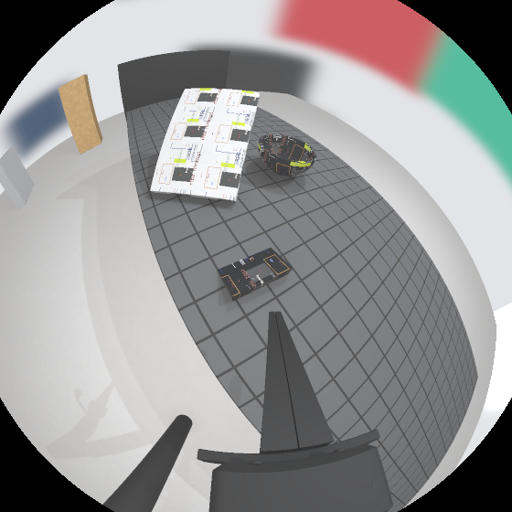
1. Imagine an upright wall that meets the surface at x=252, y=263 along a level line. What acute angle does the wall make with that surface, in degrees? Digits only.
67
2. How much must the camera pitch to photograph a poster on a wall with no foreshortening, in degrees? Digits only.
60
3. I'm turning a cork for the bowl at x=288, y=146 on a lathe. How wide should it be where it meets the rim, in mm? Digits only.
123
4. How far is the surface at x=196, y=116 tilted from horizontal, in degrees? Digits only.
37
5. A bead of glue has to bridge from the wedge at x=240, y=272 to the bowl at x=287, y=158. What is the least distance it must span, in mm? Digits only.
170
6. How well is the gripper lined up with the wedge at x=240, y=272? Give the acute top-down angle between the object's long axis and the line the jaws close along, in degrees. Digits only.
29
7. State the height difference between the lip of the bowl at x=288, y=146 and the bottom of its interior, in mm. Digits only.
63
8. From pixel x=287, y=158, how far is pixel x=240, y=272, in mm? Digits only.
327
